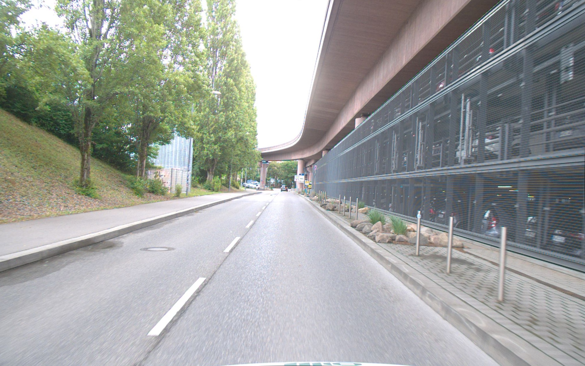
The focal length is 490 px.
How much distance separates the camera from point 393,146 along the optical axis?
81.9 ft

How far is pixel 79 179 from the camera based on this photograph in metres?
26.7

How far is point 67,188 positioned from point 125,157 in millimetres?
13909

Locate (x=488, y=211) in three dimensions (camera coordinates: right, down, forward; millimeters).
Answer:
(4944, 780, 12689)

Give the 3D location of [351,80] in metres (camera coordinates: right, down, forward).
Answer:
(4.66, -8.16, 42.31)

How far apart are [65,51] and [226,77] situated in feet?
163

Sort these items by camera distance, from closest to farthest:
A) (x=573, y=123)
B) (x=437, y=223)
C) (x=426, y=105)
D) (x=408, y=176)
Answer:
(x=573, y=123)
(x=437, y=223)
(x=426, y=105)
(x=408, y=176)

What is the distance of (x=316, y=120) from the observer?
72227 millimetres

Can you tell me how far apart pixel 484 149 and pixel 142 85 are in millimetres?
16484

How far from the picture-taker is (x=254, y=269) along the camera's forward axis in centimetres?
897

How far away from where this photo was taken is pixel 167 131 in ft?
124

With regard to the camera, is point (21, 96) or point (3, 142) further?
point (21, 96)

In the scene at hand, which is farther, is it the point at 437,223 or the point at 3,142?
the point at 3,142

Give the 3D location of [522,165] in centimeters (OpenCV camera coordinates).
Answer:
(502, -30, 1095)

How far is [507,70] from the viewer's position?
13.1 m

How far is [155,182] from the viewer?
35263 mm

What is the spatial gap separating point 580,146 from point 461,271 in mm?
3097

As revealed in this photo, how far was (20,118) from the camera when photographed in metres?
29.8

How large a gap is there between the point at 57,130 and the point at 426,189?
25193 millimetres

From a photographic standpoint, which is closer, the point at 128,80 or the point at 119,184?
the point at 128,80

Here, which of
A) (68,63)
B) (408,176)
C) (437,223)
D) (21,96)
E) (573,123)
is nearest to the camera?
(573,123)

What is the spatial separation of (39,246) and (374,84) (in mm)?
29318

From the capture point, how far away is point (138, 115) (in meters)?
33.4
